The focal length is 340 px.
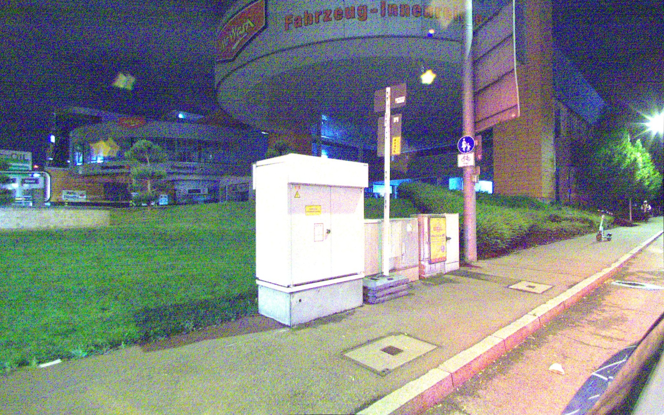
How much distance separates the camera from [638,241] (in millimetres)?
12961

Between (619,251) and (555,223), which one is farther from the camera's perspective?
(555,223)

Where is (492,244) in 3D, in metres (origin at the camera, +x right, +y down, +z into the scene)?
(4.41, 1.06, 9.19)

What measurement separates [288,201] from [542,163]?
25.3 m

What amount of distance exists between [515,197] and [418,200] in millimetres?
9718

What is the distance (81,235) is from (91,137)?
52924 millimetres

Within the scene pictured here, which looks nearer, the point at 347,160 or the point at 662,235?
the point at 347,160

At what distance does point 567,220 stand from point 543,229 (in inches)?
138

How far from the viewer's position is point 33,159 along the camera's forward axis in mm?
50464

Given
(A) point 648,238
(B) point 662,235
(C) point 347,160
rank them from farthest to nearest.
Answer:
(B) point 662,235
(A) point 648,238
(C) point 347,160

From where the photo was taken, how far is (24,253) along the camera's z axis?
4953mm

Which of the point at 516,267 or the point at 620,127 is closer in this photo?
the point at 516,267

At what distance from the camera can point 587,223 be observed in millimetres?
18699

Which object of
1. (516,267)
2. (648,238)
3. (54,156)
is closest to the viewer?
(516,267)

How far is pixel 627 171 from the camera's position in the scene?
27430 millimetres

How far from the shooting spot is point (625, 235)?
51.4ft

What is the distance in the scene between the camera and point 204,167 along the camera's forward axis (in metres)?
49.5

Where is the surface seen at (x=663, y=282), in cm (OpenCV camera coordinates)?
(653, 147, 668)

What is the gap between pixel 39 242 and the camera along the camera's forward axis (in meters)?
5.34

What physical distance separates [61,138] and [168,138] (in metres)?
18.6

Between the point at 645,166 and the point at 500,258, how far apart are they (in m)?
29.3

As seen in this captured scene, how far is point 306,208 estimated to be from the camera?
4060 mm

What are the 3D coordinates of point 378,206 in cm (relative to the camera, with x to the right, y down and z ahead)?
(200, 11, 1357)
